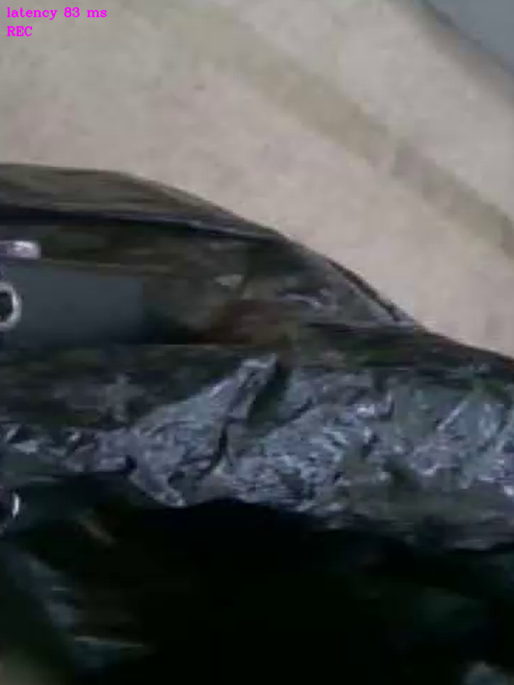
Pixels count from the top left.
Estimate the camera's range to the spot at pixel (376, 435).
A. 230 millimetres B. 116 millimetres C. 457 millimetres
B
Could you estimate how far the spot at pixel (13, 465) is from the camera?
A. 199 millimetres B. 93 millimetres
B
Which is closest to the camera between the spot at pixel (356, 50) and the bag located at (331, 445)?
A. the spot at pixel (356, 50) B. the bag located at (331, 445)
B
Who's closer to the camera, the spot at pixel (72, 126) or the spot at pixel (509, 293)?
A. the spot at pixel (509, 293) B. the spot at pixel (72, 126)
B
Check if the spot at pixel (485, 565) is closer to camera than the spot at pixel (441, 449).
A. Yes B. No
B
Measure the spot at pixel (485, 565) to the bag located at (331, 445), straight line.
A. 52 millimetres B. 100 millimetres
A
